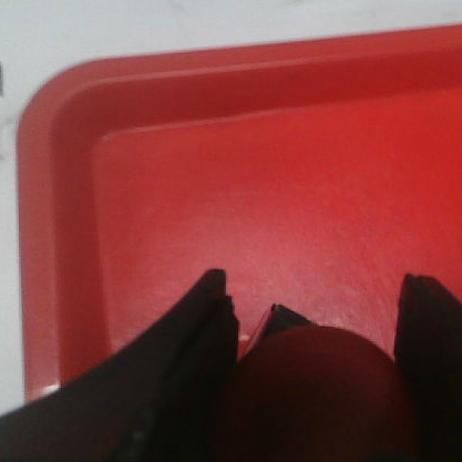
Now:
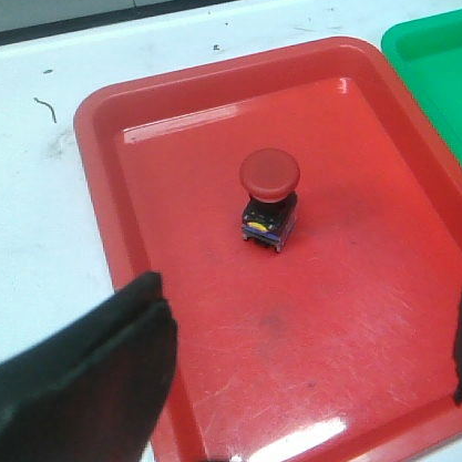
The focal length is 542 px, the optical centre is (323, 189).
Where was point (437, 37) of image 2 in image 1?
out of view
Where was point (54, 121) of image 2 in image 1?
[0, 92]
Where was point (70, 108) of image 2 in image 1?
[29, 72]
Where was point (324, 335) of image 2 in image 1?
out of view
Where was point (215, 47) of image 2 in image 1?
out of view
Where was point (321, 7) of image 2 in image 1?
out of view
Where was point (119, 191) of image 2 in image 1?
[79, 275]
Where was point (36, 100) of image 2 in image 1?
out of view
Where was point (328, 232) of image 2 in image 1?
hidden
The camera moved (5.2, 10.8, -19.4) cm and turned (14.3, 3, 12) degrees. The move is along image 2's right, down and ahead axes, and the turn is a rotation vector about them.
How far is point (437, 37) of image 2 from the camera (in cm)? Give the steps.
Match in image 1: out of view, so can't triangulate
Depth ≈ 52.4 cm
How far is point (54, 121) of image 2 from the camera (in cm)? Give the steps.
Match in image 1: (0, 92)
Lens distortion: small
Without the rotation = (0, 92) rotated by (-14.3, -3, -12) degrees = (-40, 301)
Parallax in y = 301 - 121 = 180 px
Pixels from centre = 301 - 189 = 112 px
Depth = (focal length · move down - pixels from centre · move ahead) / parallax = (542 · 10.8 - 112 · (-19.4)) / 180 = (5853.6 - (-2172.8)) / 180 = 8026.4 / 180 = 44.6 cm
